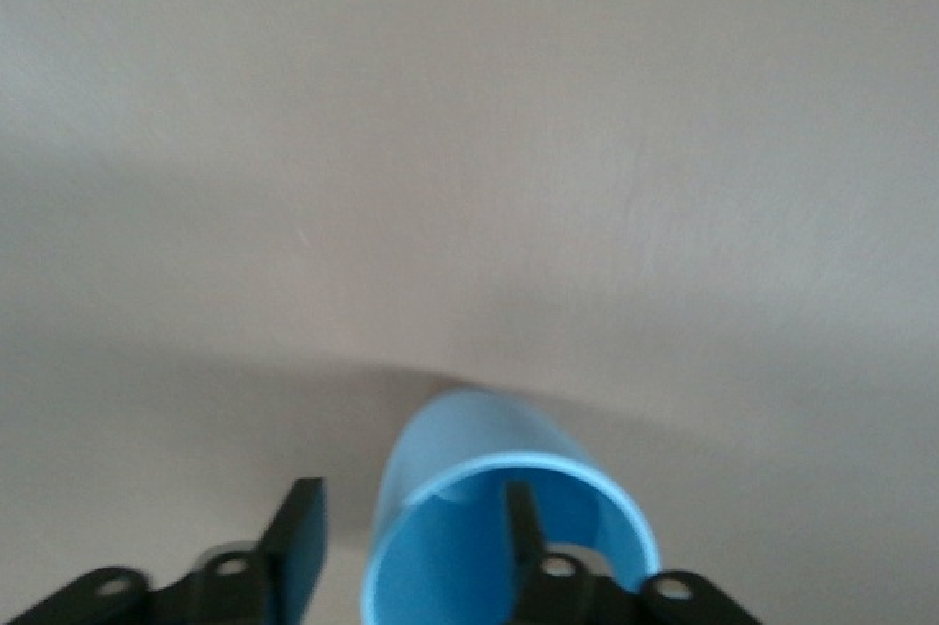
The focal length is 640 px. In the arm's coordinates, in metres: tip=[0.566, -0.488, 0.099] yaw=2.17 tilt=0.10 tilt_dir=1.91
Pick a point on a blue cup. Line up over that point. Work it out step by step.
Blue cup: pixel (478, 440)
Spot straight below the gripper: (404, 456)
Gap right in the picture ≈ 0.019 m
Gap up in the picture ≈ 0.022 m
Picture right, in the arm's axes = (cos(yaw), sin(yaw)) = (cos(2.17), sin(2.17)) = (-0.564, 0.826)
Picture up, in the arm's axes = (-sin(yaw), cos(yaw)) = (-0.826, -0.564)
Move = gap right × picture right + gap up × picture up = 0.019 × (-0.564, 0.826) + 0.022 × (-0.826, -0.564) = (-0.029, 0.003) m
Target = tip + move = (0.566, -0.488) + (-0.029, 0.003) = (0.537, -0.485) m
Distance to move = √((-0.029)² + 0.003²) = 0.029 m
Lined up to begin with (within 0.02 m)? 0.029 ≥ 0.02, so no
